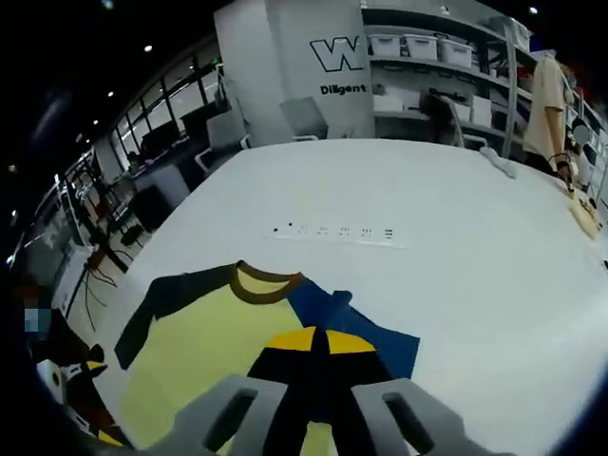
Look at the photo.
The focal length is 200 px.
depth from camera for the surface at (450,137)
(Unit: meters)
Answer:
1.335 m
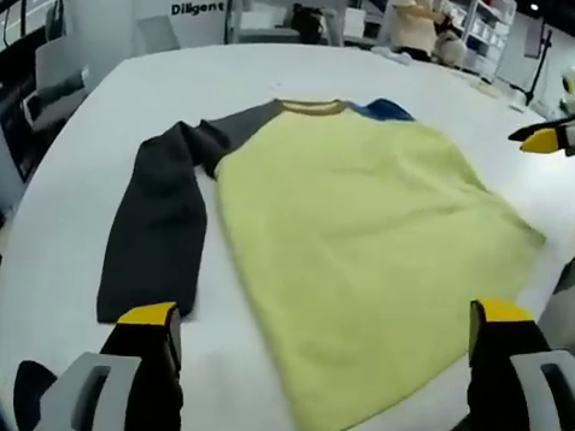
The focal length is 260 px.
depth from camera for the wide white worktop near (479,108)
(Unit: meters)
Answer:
0.632 m
